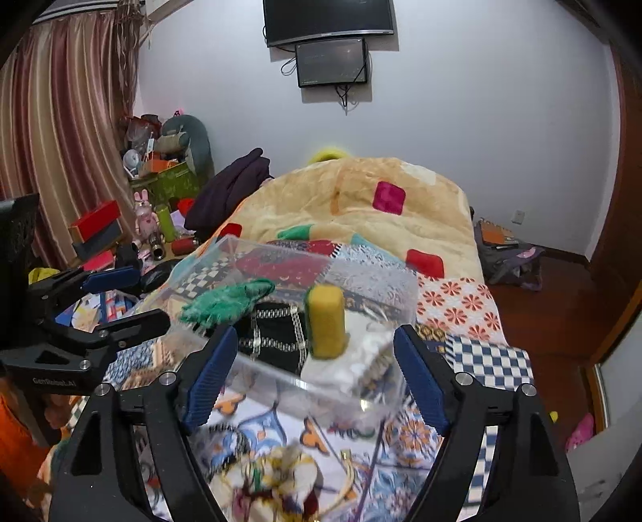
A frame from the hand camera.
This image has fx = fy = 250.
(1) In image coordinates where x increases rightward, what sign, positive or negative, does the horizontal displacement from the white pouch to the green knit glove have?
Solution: Negative
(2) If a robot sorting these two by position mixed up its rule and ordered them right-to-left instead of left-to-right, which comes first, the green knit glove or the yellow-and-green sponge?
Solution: The yellow-and-green sponge
